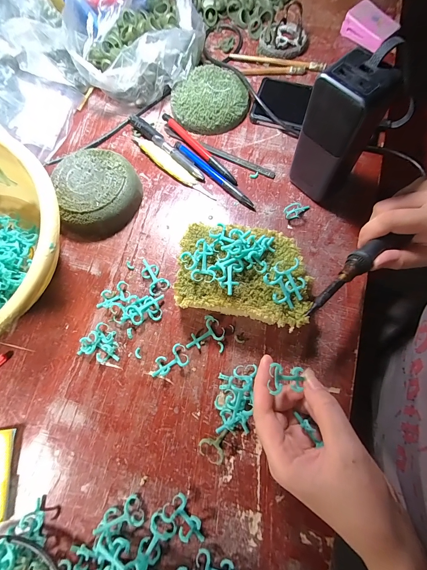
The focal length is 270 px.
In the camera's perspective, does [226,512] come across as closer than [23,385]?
Yes

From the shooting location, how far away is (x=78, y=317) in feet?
1.004

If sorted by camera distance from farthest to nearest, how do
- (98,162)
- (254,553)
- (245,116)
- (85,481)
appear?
(245,116), (98,162), (85,481), (254,553)

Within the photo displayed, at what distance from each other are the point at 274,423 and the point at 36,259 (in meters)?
0.247

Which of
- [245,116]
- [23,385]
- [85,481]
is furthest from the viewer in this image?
[245,116]

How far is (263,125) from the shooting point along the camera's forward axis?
36.9 centimetres

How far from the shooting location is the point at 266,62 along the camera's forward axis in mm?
400

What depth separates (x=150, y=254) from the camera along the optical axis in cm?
32.3

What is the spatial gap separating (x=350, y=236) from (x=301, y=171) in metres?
0.095

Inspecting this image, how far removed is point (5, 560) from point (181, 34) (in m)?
0.574

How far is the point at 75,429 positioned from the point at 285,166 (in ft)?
1.249

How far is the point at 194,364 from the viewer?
28.2cm

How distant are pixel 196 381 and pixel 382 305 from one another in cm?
27.9

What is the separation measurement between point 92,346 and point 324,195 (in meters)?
0.305

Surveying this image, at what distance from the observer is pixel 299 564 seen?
228mm

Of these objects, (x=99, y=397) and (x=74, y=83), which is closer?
(x=99, y=397)

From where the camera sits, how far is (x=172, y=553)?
23.7 cm

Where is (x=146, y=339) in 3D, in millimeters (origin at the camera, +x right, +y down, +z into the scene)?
(-72, 58, 294)

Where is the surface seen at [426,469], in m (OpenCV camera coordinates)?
(0.147, 0.127, 0.186)

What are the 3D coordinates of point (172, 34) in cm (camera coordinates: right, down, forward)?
(-5.2, -31.8, 34.2)

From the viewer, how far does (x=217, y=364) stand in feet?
0.922

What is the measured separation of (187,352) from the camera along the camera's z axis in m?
0.285

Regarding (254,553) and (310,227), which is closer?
(254,553)
